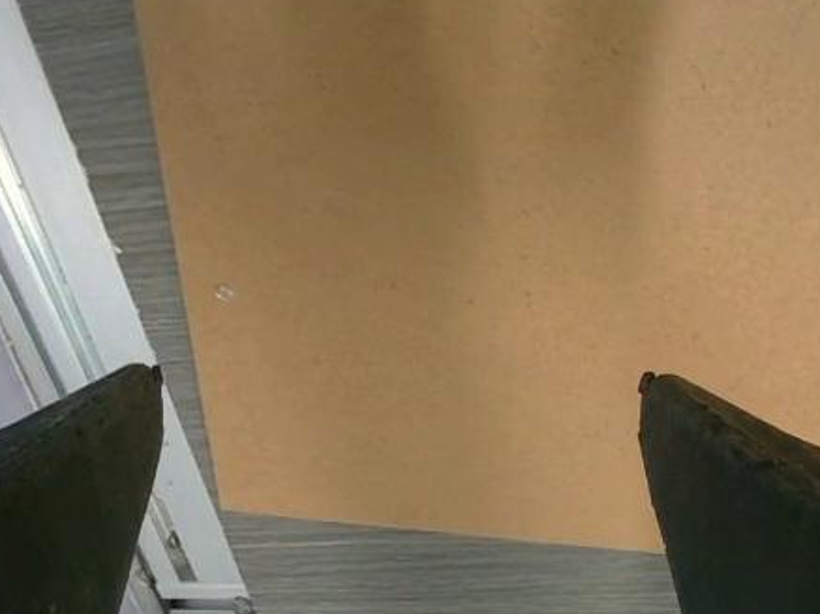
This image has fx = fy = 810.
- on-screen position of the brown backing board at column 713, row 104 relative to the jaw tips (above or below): above
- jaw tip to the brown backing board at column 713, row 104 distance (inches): 3.9
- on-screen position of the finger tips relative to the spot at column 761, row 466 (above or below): above
